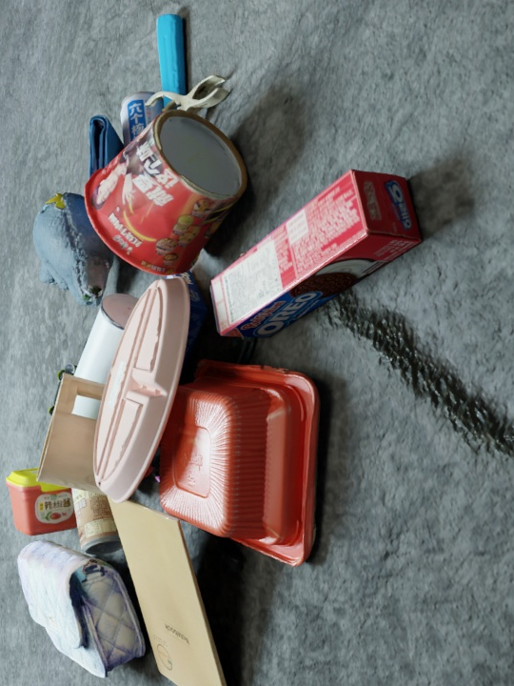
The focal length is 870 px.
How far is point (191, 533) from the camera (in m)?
0.878
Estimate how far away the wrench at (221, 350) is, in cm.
89.9
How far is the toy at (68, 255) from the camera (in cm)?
109.9
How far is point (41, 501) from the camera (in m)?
1.112
